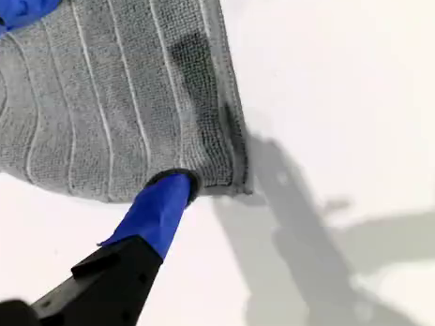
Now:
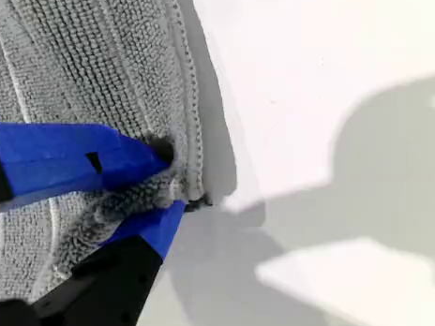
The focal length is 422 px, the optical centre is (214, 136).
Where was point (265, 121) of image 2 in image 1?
[292, 123]
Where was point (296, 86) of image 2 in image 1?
[315, 98]
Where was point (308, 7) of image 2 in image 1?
[324, 40]
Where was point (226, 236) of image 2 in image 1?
[260, 212]
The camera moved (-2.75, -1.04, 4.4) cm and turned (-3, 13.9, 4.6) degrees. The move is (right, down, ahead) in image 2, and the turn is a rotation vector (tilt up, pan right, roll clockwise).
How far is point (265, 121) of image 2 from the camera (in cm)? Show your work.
Match in image 1: (292, 123)
Lens distortion: small
Corrected for the turn = (292, 123) rotated by (3, -13.9, -4.6) degrees = (187, 99)
Shift in x = 187 − 265 = -78 px
Pixels from centre = 187 − 214 = -27 px
Depth = (focal length × move right − pixels from centre × move ahead) / shift = (422 × (-2.75) − (-27) × 4.4) / (-78) = (-1160.5 − (-118.8)) / (-78) = -1041.7 / (-78) = 13.4 cm
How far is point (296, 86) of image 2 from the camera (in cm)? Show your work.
Match in image 1: (315, 98)
Lens distortion: small
Corrected for the turn = (315, 98) rotated by (3, -13.9, -4.6) degrees = (207, 73)
Shift in x = 207 − 296 = -89 px
Pixels from centre = 207 − 214 = -7 px
Depth = (focal length × move right − pixels from centre × move ahead) / shift = (422 × (-2.75) − (-7) × 4.4) / (-89) = (-1160.5 − (-30.8)) / (-89) = -1129.7 / (-89) = 12.7 cm
